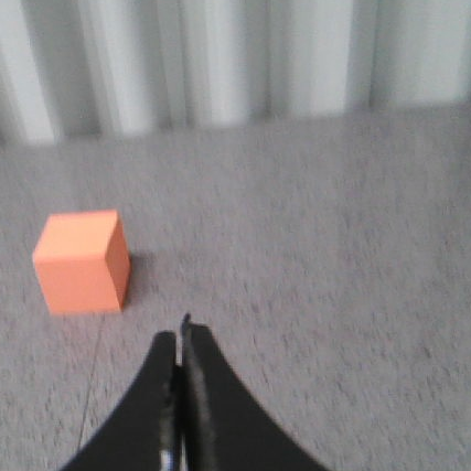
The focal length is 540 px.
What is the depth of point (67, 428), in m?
0.364
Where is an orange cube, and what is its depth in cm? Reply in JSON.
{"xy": [82, 259], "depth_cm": 42.2}
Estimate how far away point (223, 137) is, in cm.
69.4
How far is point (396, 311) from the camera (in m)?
0.413
